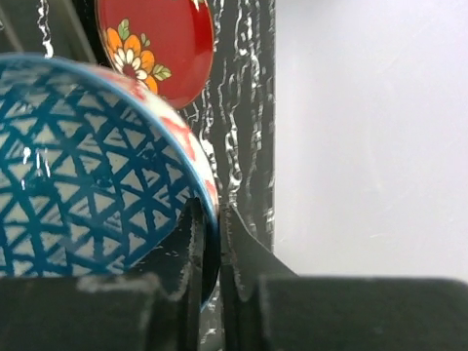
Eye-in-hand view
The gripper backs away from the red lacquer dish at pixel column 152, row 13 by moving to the right.
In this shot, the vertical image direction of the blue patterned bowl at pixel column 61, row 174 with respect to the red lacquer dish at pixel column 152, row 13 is down.
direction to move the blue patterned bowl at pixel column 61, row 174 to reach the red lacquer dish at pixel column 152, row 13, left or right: right
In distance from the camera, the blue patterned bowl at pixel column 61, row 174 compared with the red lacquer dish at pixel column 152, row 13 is closer.
